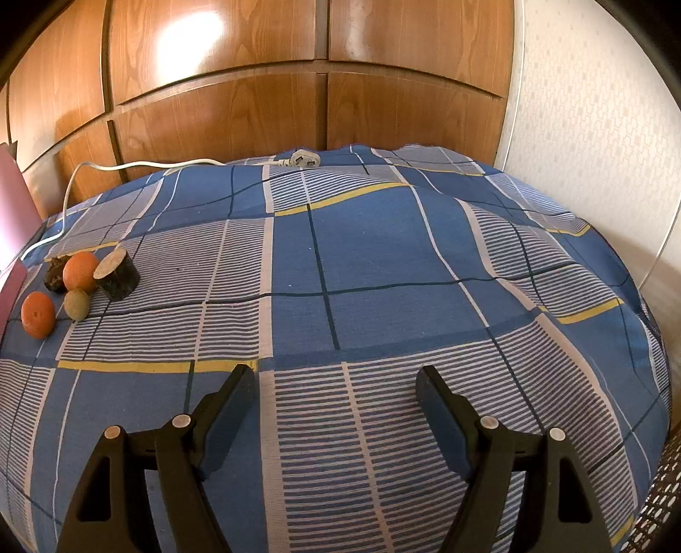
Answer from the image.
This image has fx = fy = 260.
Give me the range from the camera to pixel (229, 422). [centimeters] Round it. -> 8 cm
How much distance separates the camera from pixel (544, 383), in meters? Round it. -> 0.11 m
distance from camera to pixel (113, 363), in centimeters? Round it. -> 11 cm
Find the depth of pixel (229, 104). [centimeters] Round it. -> 31 cm
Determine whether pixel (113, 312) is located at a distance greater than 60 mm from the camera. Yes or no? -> yes
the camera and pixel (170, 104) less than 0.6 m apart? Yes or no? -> yes
